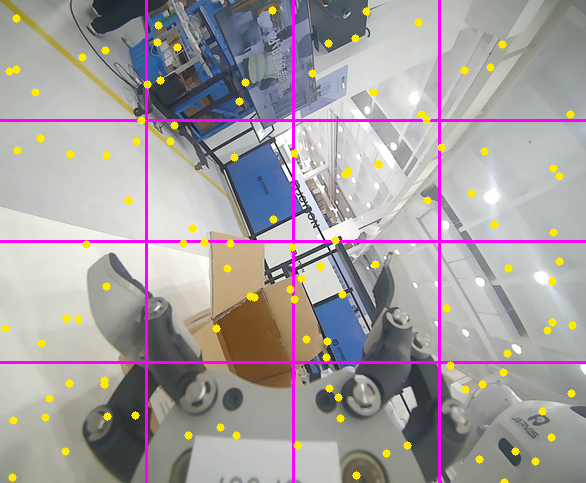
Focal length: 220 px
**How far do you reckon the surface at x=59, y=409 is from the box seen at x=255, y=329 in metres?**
0.4

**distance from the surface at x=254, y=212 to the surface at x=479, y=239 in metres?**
4.7

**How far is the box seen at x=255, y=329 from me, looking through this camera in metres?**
0.6

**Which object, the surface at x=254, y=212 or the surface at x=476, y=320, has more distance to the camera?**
surface at x=476, y=320

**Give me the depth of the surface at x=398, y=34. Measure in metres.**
2.7

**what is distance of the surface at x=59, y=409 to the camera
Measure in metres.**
0.2

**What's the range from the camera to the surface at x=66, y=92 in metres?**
1.2

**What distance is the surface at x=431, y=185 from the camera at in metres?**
5.1

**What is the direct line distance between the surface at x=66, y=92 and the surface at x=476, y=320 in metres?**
7.8

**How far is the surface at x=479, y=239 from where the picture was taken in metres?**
4.4

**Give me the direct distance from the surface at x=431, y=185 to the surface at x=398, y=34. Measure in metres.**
3.4

